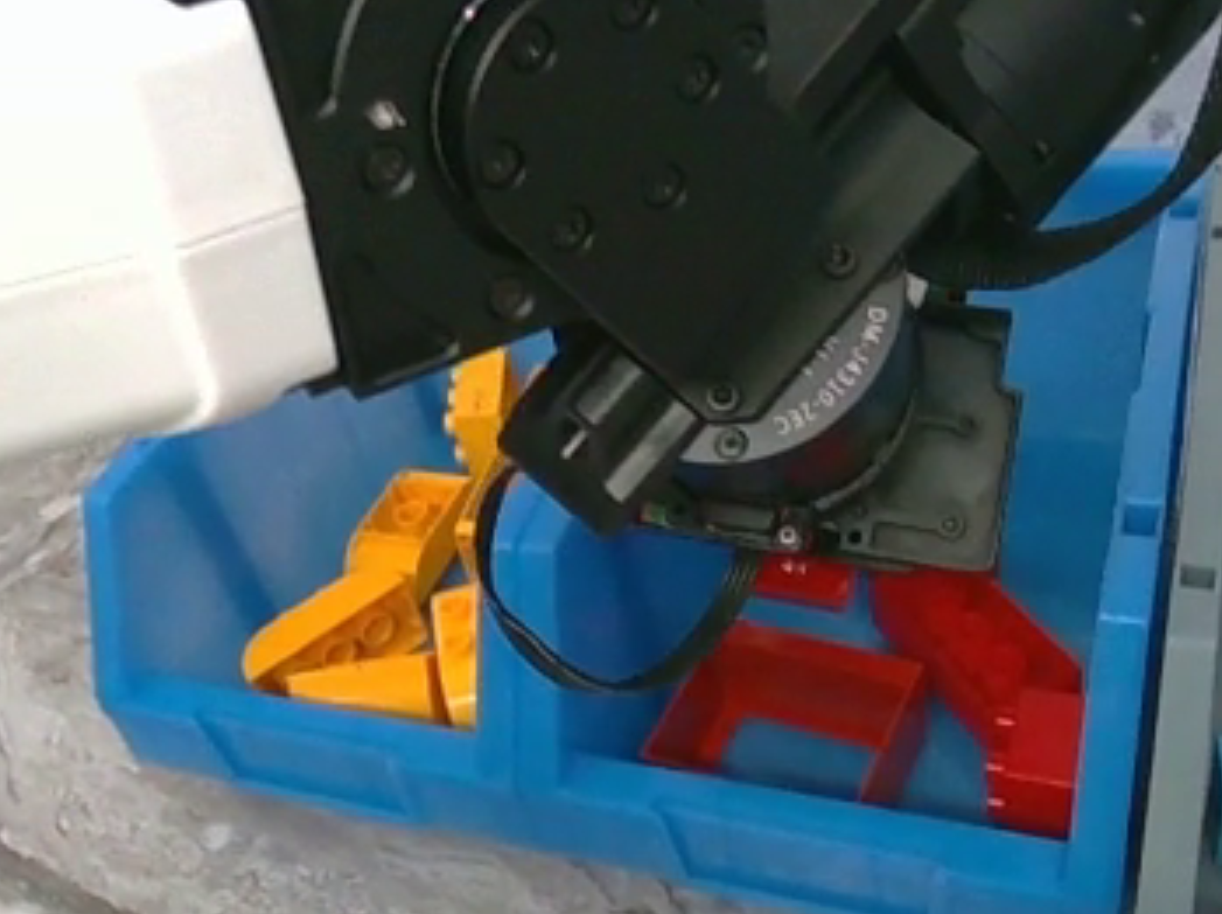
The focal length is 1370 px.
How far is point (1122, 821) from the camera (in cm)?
30.0
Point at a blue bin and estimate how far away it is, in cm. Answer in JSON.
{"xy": [225, 523], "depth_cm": 46.9}
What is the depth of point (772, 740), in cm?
42.3
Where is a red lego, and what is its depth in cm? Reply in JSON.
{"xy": [842, 691], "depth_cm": 40.5}
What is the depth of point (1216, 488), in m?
0.31
